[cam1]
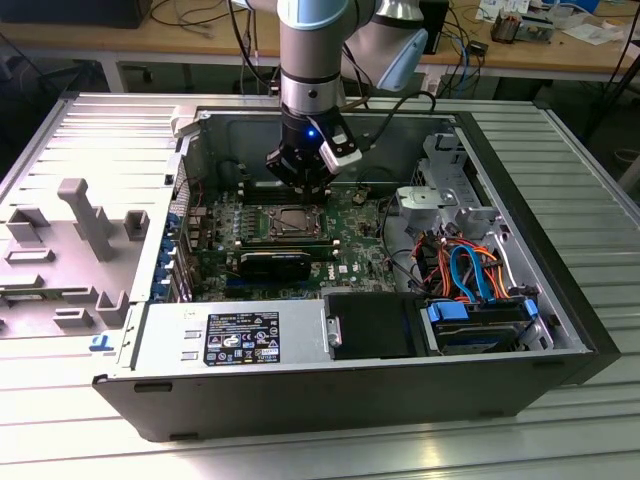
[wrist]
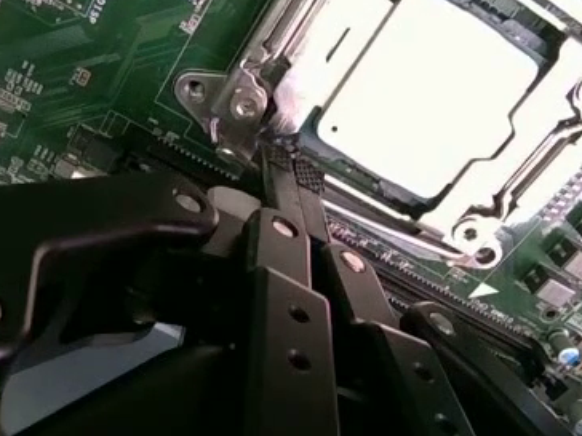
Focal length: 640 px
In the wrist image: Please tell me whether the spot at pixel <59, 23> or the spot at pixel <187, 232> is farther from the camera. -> the spot at pixel <59, 23>
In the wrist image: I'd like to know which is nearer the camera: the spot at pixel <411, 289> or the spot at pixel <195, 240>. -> the spot at pixel <195, 240>
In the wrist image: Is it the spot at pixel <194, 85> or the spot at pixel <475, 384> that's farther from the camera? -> the spot at pixel <194, 85>
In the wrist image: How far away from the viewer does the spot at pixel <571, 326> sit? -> approximately 20.1 cm
